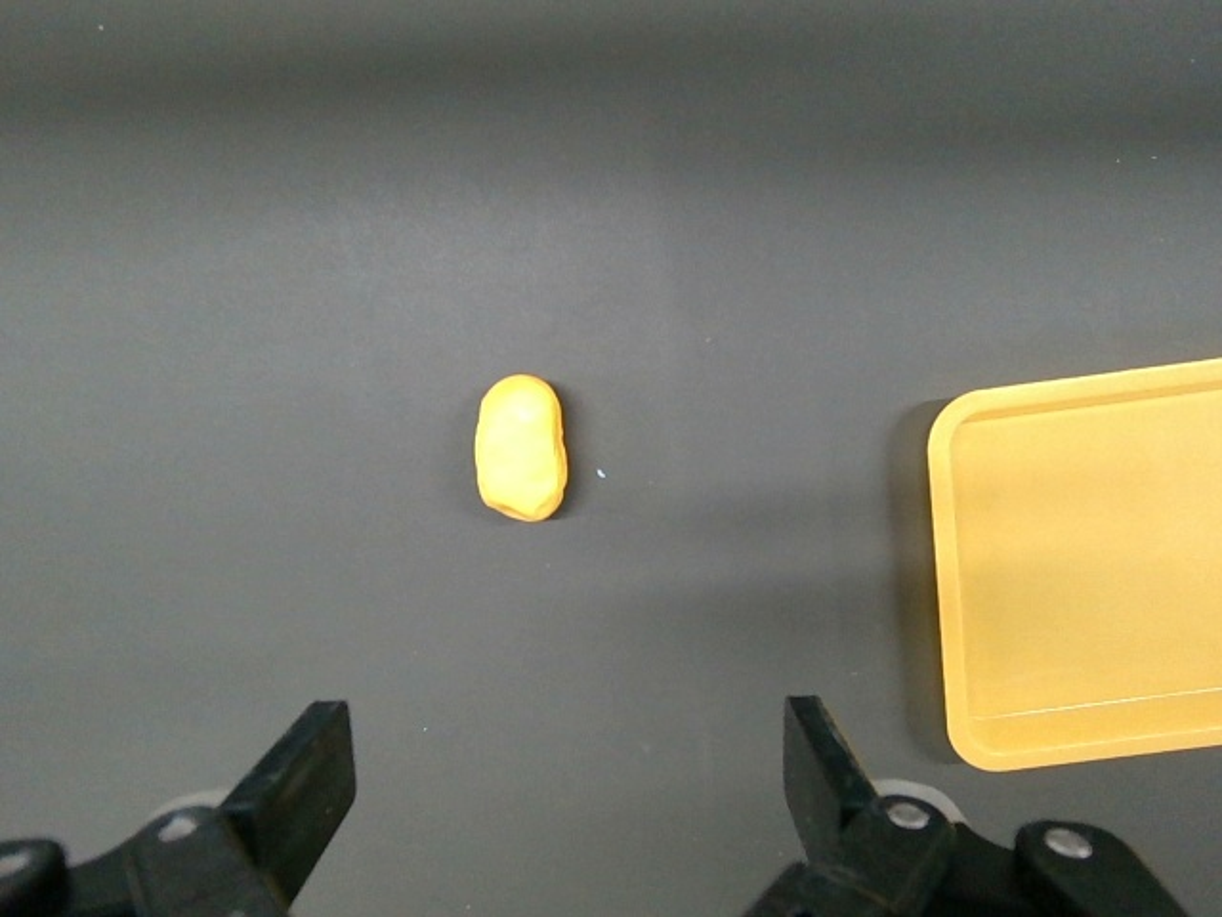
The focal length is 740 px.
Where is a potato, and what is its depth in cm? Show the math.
Position in the image: (520, 449)
Edges: (522, 375), (522, 520)
Apparent span = 520 - 375 = 145 px
True span: about 9.0 cm
Distance = focal length * true span / apparent span = 740 * 9.0 / 145 = 45.9 cm
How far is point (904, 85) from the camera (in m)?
0.469
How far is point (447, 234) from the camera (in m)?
0.481
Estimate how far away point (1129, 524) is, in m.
0.501
